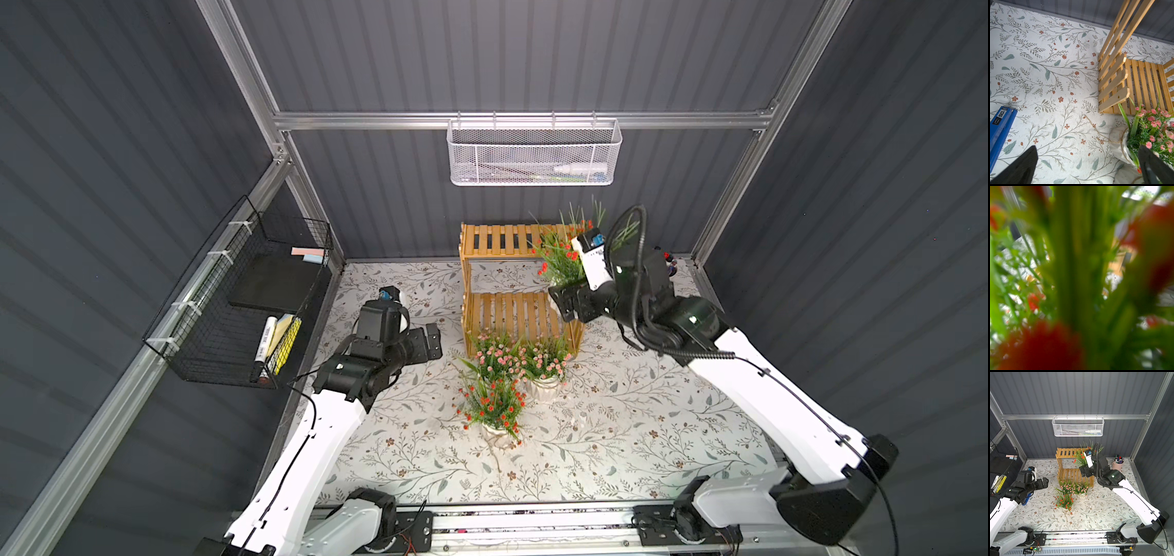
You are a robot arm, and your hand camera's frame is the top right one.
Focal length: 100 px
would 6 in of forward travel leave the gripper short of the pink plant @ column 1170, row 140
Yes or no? no
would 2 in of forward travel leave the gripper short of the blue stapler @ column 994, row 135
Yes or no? yes
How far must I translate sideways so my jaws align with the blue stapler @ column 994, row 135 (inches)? left 8.0 in
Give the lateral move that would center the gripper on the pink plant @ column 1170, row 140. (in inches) right 5.9 in
